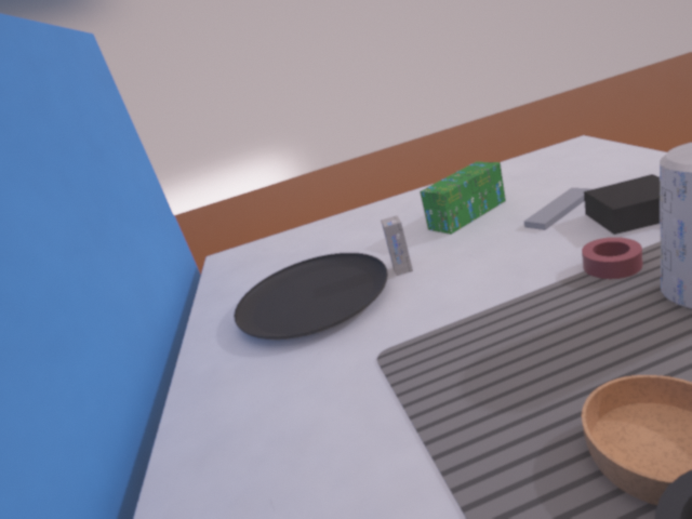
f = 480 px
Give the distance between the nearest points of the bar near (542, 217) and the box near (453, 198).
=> 75 mm.
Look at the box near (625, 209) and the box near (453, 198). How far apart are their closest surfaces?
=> 126 mm.
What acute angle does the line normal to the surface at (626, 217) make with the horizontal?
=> 0 deg.
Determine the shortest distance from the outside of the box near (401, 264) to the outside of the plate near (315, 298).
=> 9 mm.
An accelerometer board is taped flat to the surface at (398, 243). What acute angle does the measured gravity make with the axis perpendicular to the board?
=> 90 deg.
